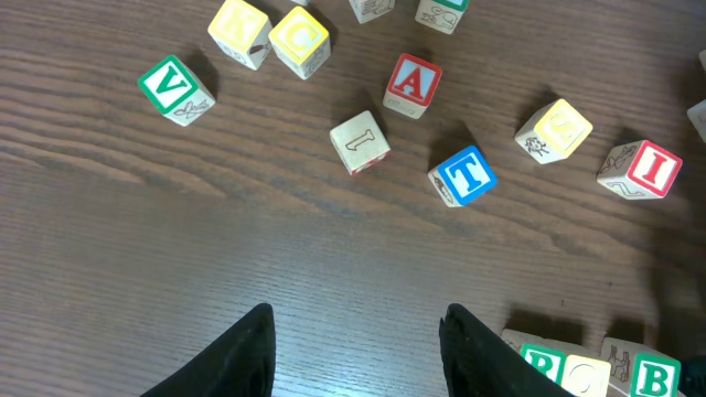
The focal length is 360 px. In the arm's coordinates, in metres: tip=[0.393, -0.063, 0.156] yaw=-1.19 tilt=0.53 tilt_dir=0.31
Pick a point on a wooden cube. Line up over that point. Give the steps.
Wooden cube: pixel (300, 40)
Spot straight below the gripper: (344, 261)
Offset right in the picture ≈ -0.030 m
Offset up in the picture ≈ 0.146 m
Picture right, in the arm's axes = (cos(yaw), sin(yaw)) = (cos(-1.19), sin(-1.19)) = (0.372, -0.928)
Picture up, in the arm's axes = (-sin(yaw), cos(yaw)) = (0.928, 0.372)
Move = offset right × picture right + offset up × picture up = -0.030 × (0.372, -0.928) + 0.146 × (0.928, 0.372) = (0.124, 0.082) m
Goal = tip + move = (0.393, -0.063) + (0.124, 0.082) = (0.517, 0.019) m
Length of the move = √(0.124² + 0.082²) = 0.149 m
Lined up before the move (within 0.02 m)? 0.149 ≥ 0.02, so no
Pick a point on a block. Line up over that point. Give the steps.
Block: pixel (170, 84)
Spot straight below the gripper: (344, 261)
Offset right in the picture ≈ -0.114 m
Offset up in the picture ≈ 0.116 m
Picture right, in the arm's axes = (cos(yaw), sin(yaw)) = (cos(-1.19), sin(-1.19)) = (0.372, -0.928)
Picture up, in the arm's axes = (-sin(yaw), cos(yaw)) = (0.928, 0.372)
Move = offset right × picture right + offset up × picture up = -0.114 × (0.372, -0.928) + 0.116 × (0.928, 0.372) = (0.065, 0.149) m
Goal = tip + move = (0.393, -0.063) + (0.065, 0.149) = (0.458, 0.086) m
Length of the move = √(0.065² + 0.149²) = 0.163 m
Lined up before the move (within 0.02 m)? 0.163 ≥ 0.02, so no
